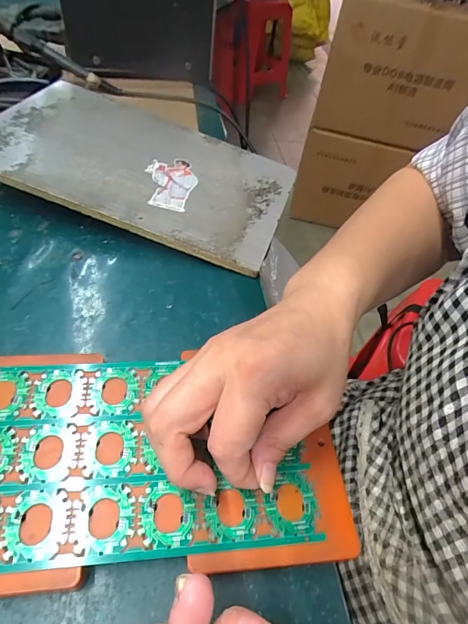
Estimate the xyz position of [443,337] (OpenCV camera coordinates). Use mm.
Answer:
(128, 17, 236)

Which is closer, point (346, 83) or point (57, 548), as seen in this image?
point (57, 548)

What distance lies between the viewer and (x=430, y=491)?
0.645 feet

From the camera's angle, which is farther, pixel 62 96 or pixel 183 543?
pixel 62 96

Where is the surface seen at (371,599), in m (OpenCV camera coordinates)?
(0.088, 0.183, 0.227)

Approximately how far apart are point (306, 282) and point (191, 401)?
114 millimetres

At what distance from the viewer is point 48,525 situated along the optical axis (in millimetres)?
191

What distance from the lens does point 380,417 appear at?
1.053 feet

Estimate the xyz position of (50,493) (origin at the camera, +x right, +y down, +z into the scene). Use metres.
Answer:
(-0.100, 0.100, 0.201)

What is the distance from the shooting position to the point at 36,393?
0.240 m

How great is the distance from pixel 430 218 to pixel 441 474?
211 mm

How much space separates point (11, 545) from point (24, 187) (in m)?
0.294

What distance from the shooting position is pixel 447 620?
0.195 metres

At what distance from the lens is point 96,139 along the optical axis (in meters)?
0.421

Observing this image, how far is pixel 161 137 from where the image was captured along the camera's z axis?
45.5 centimetres

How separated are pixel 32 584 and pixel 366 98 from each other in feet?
5.189

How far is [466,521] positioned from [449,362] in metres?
0.082

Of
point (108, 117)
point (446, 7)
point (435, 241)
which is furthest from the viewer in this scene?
point (446, 7)

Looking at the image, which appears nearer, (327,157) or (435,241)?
(435,241)

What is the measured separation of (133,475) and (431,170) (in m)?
0.322

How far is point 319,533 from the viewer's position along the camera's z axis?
0.200 metres

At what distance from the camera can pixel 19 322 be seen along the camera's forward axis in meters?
0.296

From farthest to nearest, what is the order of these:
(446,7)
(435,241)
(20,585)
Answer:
(446,7) → (435,241) → (20,585)
